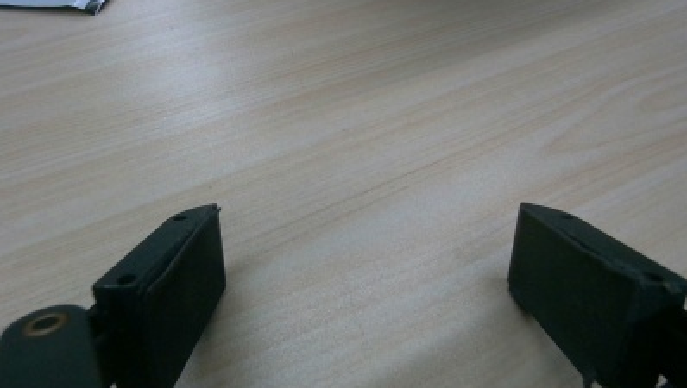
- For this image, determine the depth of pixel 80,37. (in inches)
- From where the picture was taken, pixel 80,37 is about 6.9 in away.
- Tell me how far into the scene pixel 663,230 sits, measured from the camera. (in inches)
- Pixel 663,230 sits 4.5 in from the camera.
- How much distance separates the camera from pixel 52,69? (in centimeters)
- Along the camera's viewing axis, pixel 52,69 is 16.0 cm out.
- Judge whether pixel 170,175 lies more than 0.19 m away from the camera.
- no
